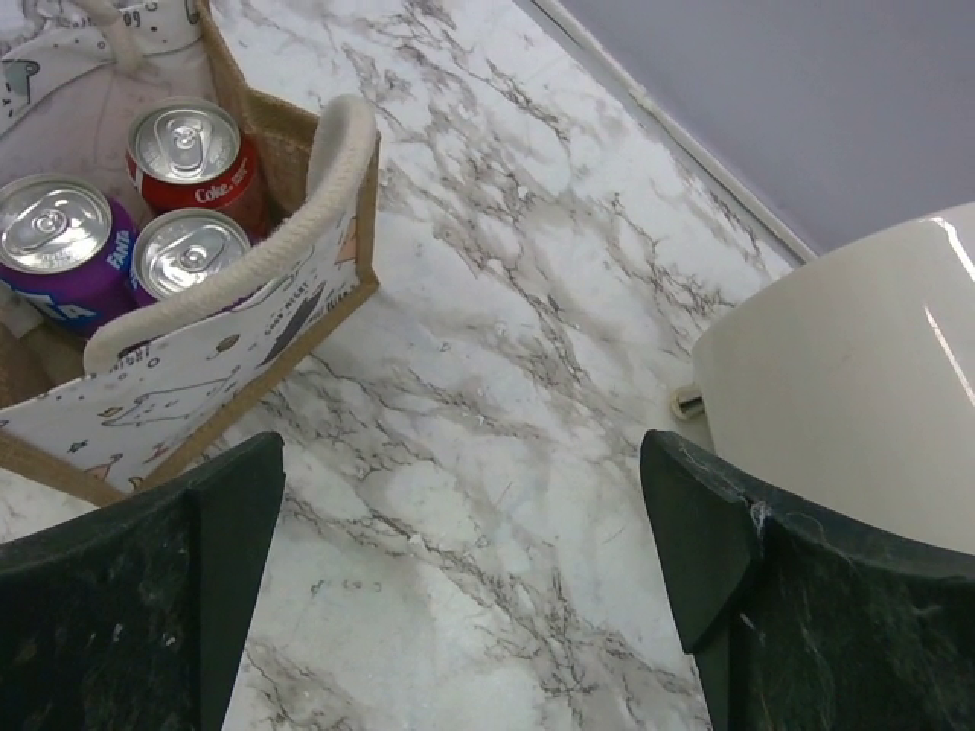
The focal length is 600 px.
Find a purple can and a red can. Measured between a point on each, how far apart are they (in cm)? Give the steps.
Purple can: pixel (66, 235), depth ≈ 27.9 cm
Red can: pixel (191, 159), depth ≈ 30.4 cm
Offset in the image plane ≈ 6.4 cm
Depth offset = 30.4 − 27.9 = 2.5 cm
Distance = √(offset in the image plane² + depth offset²) = √(6.4² + 2.5²) = 6.9 cm
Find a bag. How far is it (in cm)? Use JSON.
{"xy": [119, 427], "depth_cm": 27.1}
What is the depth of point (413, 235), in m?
0.45
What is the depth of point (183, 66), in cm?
31.6
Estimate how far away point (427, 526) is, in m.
0.39
